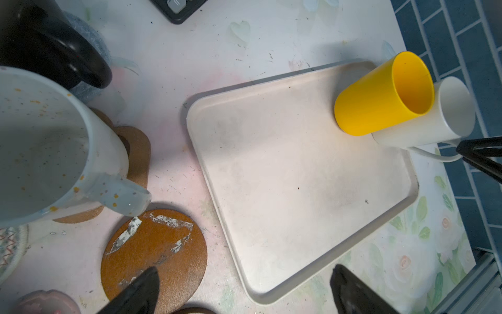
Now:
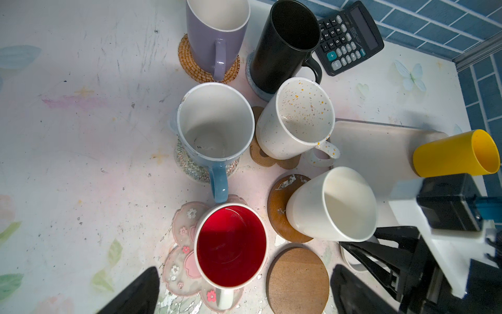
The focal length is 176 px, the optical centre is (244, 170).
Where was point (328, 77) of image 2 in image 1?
[175, 27]
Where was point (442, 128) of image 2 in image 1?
[367, 54]
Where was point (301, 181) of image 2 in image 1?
[152, 221]
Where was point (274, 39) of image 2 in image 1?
out of view
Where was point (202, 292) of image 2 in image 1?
out of view
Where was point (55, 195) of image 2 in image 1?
out of view
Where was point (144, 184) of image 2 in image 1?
out of view
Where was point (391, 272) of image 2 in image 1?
out of view
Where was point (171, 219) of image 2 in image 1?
out of view
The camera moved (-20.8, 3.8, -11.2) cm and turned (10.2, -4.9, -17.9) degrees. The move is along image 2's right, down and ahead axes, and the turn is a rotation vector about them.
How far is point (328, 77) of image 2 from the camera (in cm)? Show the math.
Match in image 1: (175, 27)
Lens distortion: small, but non-square pixels can throw off triangulation
Depth ≈ 39.3 cm
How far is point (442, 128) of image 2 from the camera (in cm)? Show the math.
Match in image 1: (367, 54)
Lens distortion: small, but non-square pixels can throw off triangulation
Depth ≈ 48.5 cm
